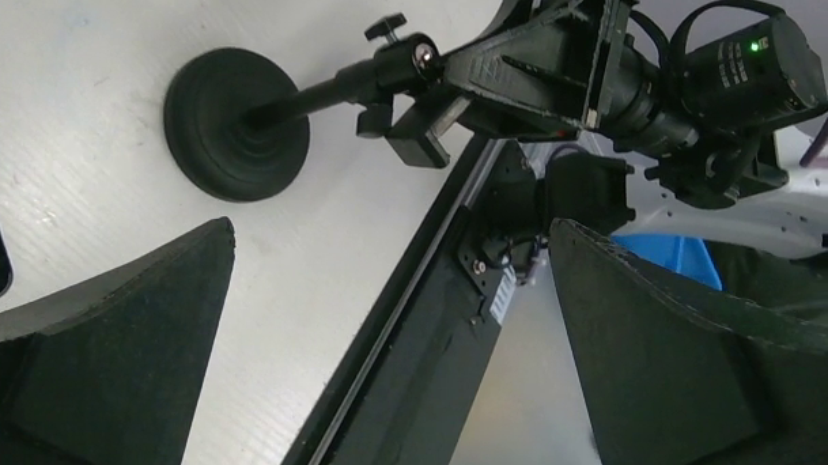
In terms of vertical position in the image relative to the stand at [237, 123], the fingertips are further down.
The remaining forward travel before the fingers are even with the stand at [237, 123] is 17.7 cm.
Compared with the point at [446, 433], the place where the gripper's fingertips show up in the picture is higher.
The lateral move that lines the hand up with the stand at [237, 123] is 10.9 cm to the left.
